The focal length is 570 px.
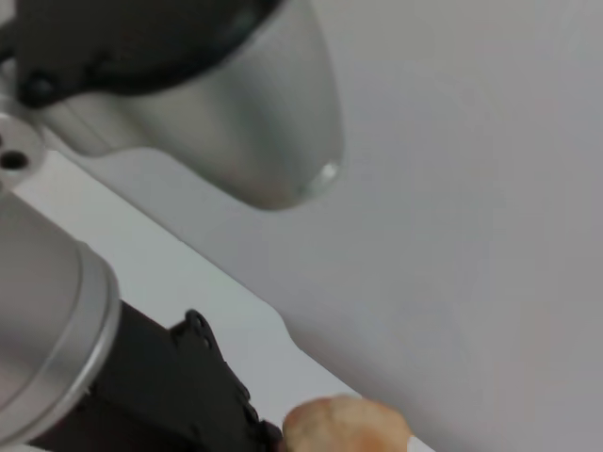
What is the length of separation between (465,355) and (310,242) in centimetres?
16.2

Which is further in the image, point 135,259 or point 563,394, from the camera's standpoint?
point 135,259

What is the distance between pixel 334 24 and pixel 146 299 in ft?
0.935

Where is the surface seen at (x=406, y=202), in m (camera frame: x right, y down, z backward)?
(0.077, -0.019, -0.444)

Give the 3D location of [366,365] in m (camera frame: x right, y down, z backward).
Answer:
(0.053, 0.125, -0.513)

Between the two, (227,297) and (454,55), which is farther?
(227,297)

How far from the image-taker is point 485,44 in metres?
0.373

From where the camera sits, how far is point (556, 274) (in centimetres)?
38.9

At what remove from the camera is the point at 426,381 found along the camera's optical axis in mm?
480

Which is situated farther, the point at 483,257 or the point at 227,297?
the point at 227,297

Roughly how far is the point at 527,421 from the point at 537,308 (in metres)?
0.095

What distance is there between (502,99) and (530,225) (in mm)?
87

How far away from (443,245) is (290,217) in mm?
147

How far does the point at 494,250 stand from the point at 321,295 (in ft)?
0.558

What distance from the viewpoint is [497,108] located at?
1.255 feet

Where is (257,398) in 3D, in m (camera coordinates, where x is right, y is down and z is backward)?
(-0.040, 0.137, -0.456)

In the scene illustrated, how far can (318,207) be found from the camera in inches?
19.53

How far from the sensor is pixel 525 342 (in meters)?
0.417

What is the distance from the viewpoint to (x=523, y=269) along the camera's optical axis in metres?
0.402

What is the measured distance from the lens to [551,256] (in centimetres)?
38.7

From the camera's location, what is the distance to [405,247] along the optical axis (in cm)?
45.5
